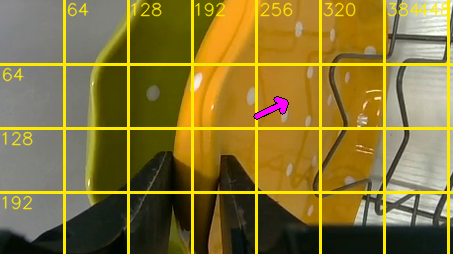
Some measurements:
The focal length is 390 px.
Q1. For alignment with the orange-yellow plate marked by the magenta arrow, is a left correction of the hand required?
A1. No

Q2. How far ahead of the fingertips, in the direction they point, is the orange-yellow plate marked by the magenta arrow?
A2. Around 51 mm

